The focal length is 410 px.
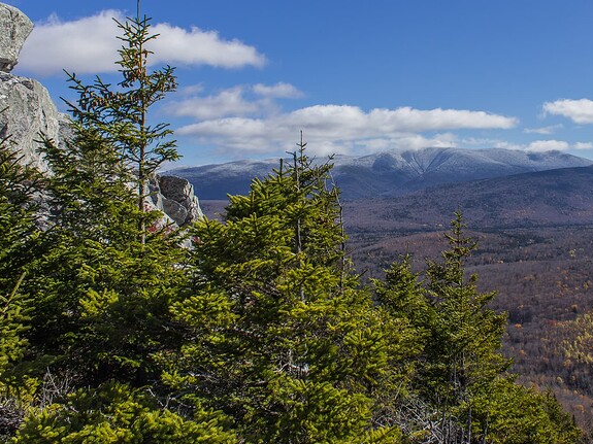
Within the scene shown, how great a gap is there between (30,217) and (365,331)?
30.5 feet

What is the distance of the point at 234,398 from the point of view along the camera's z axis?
7990mm

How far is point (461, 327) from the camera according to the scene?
17.9 meters

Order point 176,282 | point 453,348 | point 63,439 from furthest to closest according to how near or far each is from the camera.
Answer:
point 453,348 → point 176,282 → point 63,439

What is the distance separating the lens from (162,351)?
33.9ft

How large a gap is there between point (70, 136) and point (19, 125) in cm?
574

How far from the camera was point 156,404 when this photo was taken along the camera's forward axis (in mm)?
8374

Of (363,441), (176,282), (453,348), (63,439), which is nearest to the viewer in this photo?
(63,439)

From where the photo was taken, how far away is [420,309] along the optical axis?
21.0m

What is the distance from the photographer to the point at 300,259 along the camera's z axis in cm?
869

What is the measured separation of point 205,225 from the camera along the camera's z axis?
8.38 metres

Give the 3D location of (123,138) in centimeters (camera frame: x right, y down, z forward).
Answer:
(-494, -239, 1213)

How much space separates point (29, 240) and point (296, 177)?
7.38m

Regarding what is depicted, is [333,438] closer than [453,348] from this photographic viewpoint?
Yes

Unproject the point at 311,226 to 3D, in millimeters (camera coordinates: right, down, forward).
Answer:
(522, 136, 13609)

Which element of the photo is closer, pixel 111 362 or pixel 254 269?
pixel 254 269

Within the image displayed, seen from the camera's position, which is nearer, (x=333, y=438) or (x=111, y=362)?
(x=333, y=438)

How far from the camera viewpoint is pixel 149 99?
13.0 m

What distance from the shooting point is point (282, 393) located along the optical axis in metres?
7.86

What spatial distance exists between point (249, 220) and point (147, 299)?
2.83 metres

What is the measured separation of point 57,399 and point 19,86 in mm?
20224

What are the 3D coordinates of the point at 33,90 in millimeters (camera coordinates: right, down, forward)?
(-14976, -7540, 24478)

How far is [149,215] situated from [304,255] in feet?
18.6
